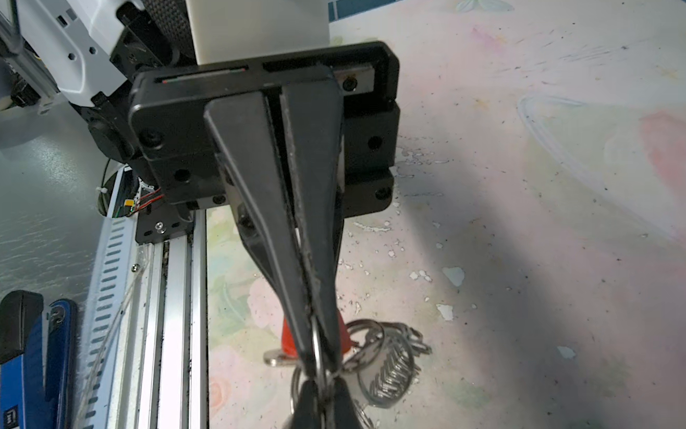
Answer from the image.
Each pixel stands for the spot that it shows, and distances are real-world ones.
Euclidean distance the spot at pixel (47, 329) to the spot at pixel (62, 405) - 76 mm.
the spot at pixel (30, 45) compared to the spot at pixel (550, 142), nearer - The spot at pixel (30, 45).
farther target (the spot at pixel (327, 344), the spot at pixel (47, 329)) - The spot at pixel (47, 329).
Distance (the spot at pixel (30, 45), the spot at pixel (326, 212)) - 352 mm.
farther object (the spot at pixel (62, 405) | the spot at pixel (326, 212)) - The spot at pixel (62, 405).
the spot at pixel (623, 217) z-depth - 368 mm.
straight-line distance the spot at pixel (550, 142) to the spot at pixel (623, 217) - 105 mm.
